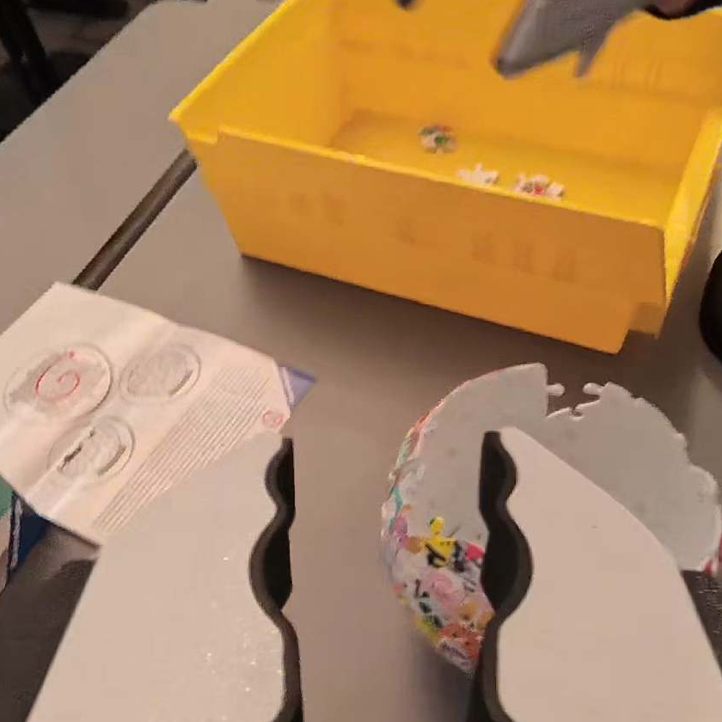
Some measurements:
Not the pixel distance, the real one: how far is pixel (578, 678) from pixel (259, 240)? Use inches. Leave out the unit.
17.2

How much further from the camera does pixel (259, 240) appear to be than pixel (578, 678)? Use inches. Leave out the unit.
16.3

Pixel (45, 342) and pixel (492, 168): which one is nearer to the camera?
pixel (45, 342)

Checking: how far is pixel (393, 708) from my camera right now? Use inches. Leave out the unit.
11.3

Find the distance between pixel (361, 355) and the camera. Use inches. Leave out the unit.
17.1

